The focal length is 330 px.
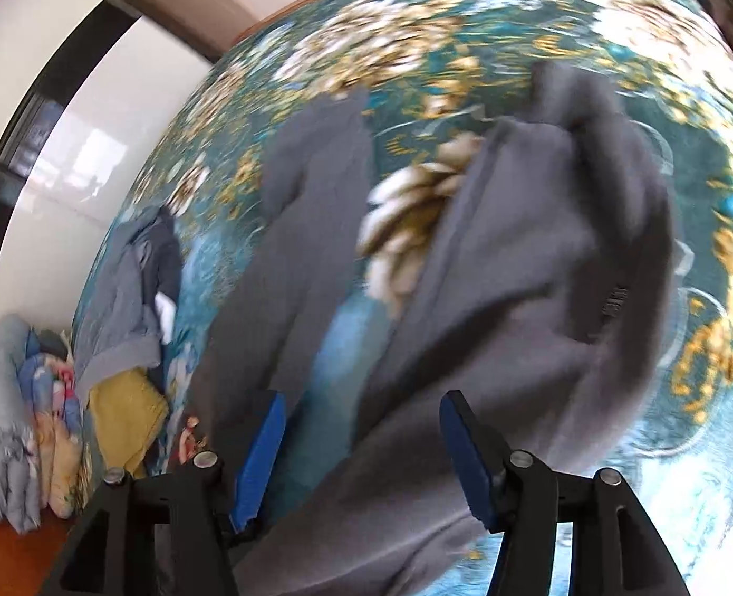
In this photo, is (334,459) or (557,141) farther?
(334,459)

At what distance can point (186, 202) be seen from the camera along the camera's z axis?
50.5cm

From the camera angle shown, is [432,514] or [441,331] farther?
[441,331]

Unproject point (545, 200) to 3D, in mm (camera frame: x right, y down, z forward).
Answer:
(100, -56, 159)

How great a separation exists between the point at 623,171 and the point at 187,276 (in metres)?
0.47

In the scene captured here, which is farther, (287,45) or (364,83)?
(287,45)

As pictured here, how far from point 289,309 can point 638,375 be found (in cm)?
22.0

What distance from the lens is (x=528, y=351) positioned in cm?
13.9

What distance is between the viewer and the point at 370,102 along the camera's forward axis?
30.3 cm

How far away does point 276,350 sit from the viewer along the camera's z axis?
23.0 cm

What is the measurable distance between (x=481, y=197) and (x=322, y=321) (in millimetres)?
136

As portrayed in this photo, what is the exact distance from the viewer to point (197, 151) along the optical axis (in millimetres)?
577

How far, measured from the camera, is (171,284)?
0.40 m

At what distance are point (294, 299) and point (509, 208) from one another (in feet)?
0.52

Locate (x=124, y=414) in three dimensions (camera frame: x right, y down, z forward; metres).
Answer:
(-0.305, 0.142, 0.308)

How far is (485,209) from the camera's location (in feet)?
0.56

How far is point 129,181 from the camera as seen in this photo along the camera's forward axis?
41.91 inches

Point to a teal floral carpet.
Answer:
(721, 320)
